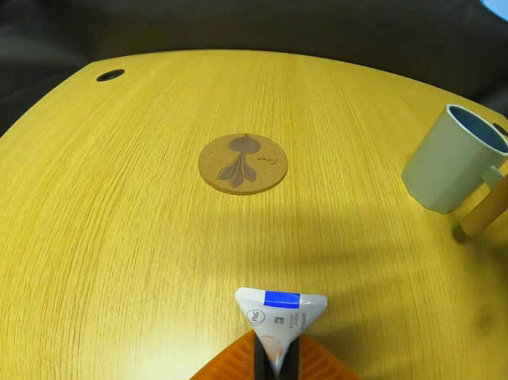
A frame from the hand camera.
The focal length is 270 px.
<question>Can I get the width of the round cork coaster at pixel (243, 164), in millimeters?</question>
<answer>78</answer>
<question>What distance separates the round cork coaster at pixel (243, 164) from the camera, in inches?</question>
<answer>8.7</answer>
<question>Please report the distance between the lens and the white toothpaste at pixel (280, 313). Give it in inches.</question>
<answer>4.7</answer>
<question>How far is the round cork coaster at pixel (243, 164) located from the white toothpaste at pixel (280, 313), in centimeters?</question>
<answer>15.3</answer>
